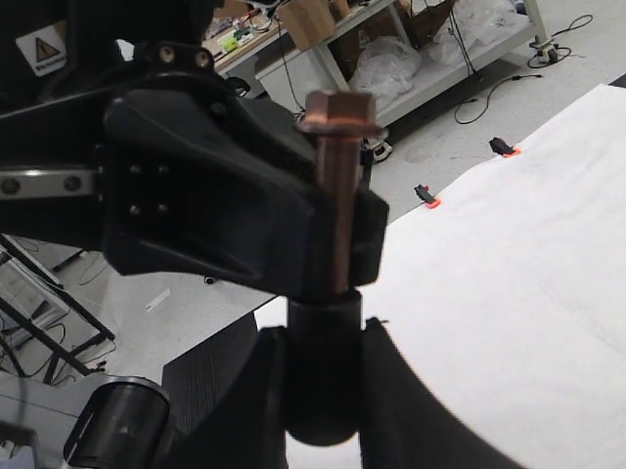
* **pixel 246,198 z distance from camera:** 11.3 centimetres
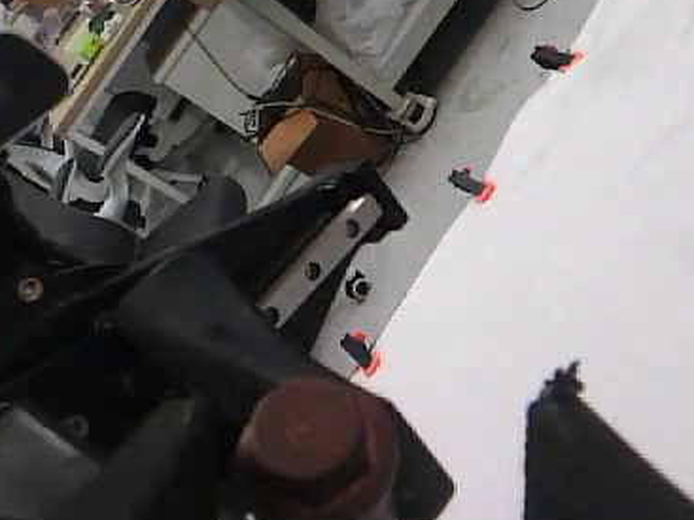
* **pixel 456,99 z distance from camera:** 255.1 centimetres
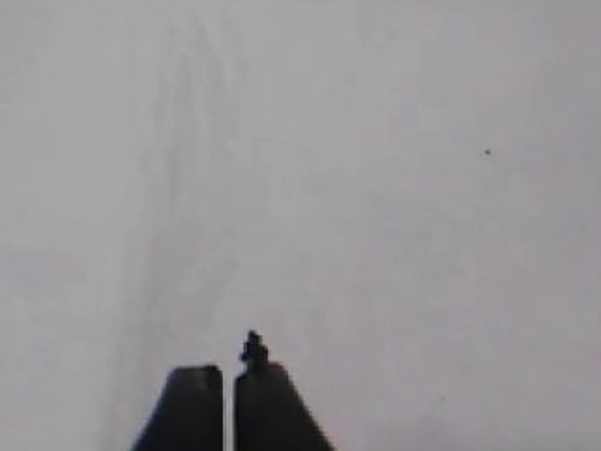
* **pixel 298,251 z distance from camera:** 26.2 centimetres
